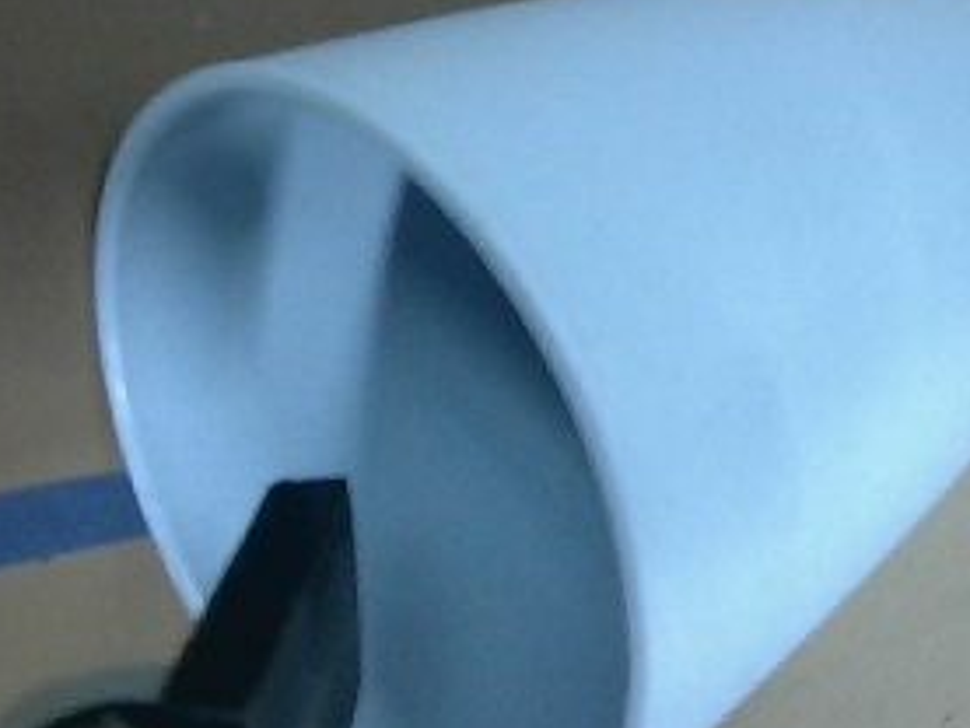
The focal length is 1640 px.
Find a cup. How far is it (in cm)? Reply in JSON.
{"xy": [649, 288], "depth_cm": 13.5}
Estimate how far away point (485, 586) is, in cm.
18.0
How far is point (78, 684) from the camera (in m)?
0.19
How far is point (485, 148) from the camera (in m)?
0.13
